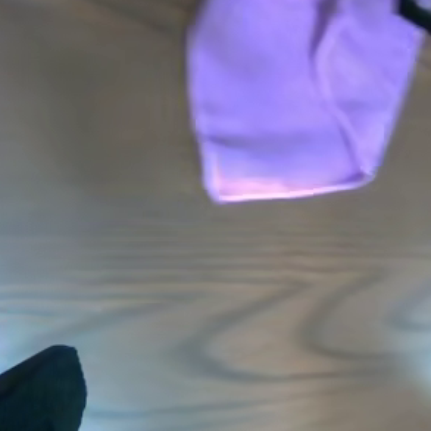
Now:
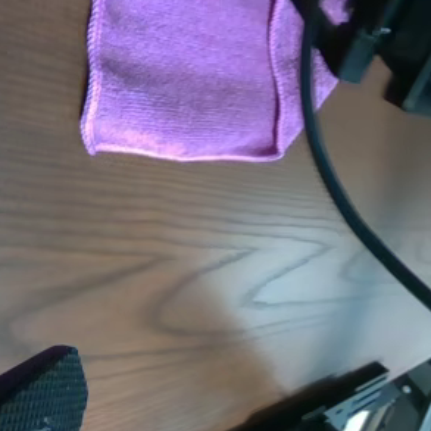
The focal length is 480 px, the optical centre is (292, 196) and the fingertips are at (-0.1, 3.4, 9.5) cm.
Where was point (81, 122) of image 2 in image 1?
[204, 182]
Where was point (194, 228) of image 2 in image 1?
[320, 254]
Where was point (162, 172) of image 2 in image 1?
[277, 210]
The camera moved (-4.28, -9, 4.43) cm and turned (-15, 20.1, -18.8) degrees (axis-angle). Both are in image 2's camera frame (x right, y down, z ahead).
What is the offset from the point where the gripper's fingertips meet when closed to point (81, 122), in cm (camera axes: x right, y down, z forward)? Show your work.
Match in image 1: (204, 182)
Lens distortion: small
Corrected for the turn = (204, 182) rotated by (15, -20.1, 18.8) degrees = (36, -24)
Parallax in y = -24 - 122 = -146 px
Pixels from centre = -24 - 196 = -220 px
Depth = (focal length * move down - pixels from centre * move ahead) / parallax = (480 * (-9) - (-220) * 4.43) / (-146) = (-4320 - (-974.6)) / (-146) = -3345.4 / (-146) = 22.9 cm
Right of the camera: about -10.2 cm
Down from the camera: about -3.6 cm
Offset = (right, down, depth) - fingertips = (-10.2, -3.6, 22.9) - (-0.1, 3.4, 9.5) = (-10.1, -7.0, 13.4) cm
Between the fingers? no
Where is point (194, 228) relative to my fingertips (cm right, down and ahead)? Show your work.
Match in image 1: (320, 254)
Lens distortion: small
Corrected for the turn = (320, 254) rotated by (15, -20.1, 18.8) degrees = (149, 106)
Parallax in y = 106 - 228 = -122 px
Pixels from centre = 106 - 196 = -90 px
Depth = (focal length * move down - pixels from centre * move ahead) / parallax = (480 * (-9) - (-90) * 4.43) / (-122) = (-4320 - (-398.7)) / (-122) = -3921.3 / (-122) = 32.1 cm
Right of the camera = (x - centre x) * depth / focal length = (194 - 292) * 32.1 / 480 = -6.6 cm
Down from the camera = (y - centre y) * depth / focal length = (228 - 196) * 32.1 / 480 = 2.1 cm
Offset = (right, down, depth) - fingertips = (-6.6, 2.1, 32.1) - (-0.1, 3.4, 9.5) = (-6.5, -1.3, 22.6) cm
Between the fingers? no
